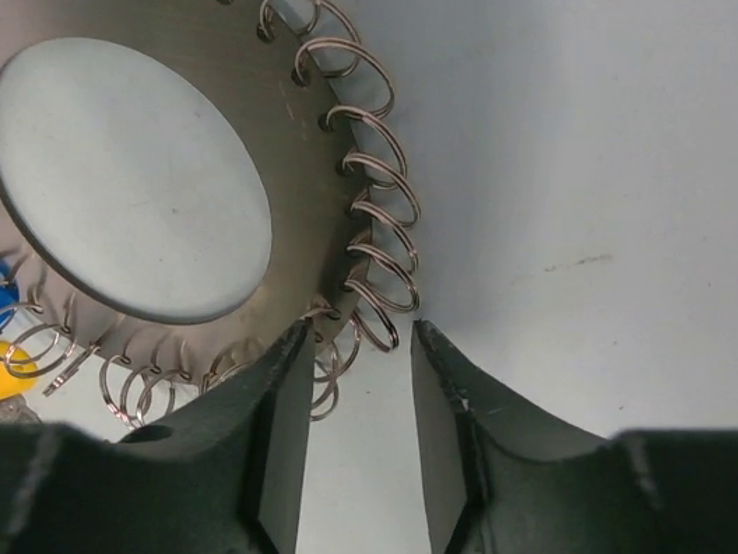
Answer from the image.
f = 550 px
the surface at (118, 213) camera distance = 16 cm
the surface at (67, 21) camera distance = 13 cm
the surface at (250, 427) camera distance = 8 cm
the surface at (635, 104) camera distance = 11 cm
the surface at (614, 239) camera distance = 13 cm
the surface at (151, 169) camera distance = 15 cm
